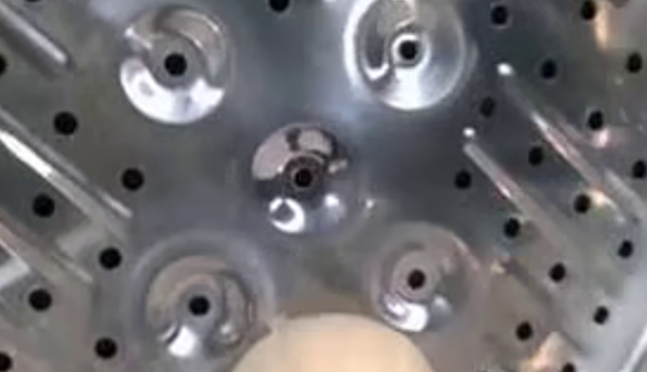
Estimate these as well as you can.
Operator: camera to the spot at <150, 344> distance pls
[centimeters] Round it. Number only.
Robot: 24
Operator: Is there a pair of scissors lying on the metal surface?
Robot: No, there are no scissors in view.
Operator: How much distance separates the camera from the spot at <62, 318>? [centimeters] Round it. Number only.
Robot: 24
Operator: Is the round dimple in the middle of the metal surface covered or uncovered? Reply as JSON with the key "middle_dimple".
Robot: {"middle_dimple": "uncovered"}
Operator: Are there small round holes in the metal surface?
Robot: Yes, the metal has many small round holes.
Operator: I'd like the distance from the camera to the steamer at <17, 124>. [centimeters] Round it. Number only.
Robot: 23
